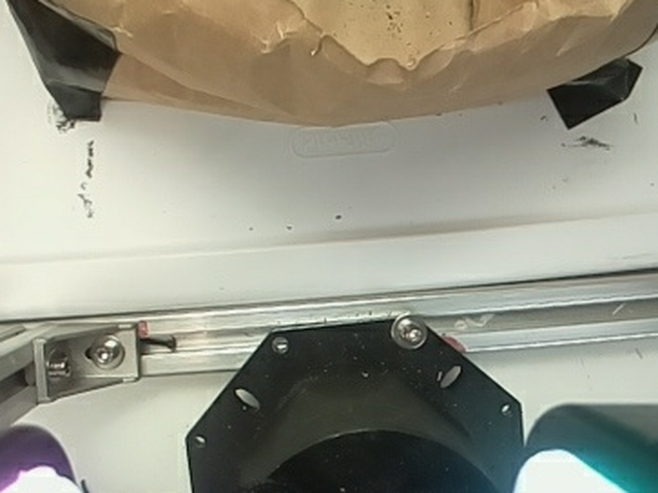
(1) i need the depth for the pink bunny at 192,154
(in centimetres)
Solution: Not in frame.
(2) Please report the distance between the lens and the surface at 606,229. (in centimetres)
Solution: 29.6
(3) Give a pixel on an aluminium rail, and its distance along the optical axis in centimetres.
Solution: 218,343, 29.5 centimetres
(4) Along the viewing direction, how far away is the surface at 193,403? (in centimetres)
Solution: 30.7
